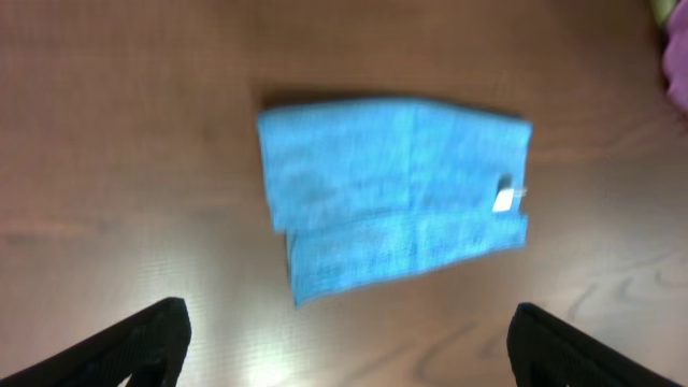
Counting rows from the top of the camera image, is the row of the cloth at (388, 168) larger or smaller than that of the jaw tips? The row number is smaller for the cloth at (388, 168).
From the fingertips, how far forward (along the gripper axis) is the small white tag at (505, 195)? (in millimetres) Around 280 millimetres forward.
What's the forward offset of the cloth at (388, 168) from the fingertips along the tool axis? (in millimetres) The cloth at (388, 168) is 250 millimetres ahead.
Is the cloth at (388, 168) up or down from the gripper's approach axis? In the gripper's own frame, the vertical direction toward the cloth at (388, 168) is down.
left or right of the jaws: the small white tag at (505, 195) The small white tag at (505, 195)? right.
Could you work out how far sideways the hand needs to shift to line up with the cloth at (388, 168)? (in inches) Looks like 1.6 inches to the right.
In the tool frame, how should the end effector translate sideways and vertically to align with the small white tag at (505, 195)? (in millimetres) It's 179 millimetres to the right and 101 millimetres down.
